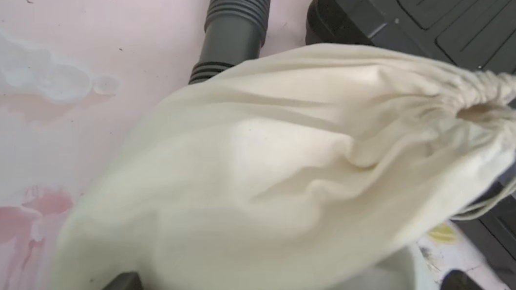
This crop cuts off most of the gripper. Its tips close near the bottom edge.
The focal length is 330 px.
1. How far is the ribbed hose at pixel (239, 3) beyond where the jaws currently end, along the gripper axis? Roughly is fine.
Roughly 18 cm ahead of the tips.
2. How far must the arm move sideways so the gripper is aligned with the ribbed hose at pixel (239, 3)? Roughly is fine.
Should be 4 cm left.
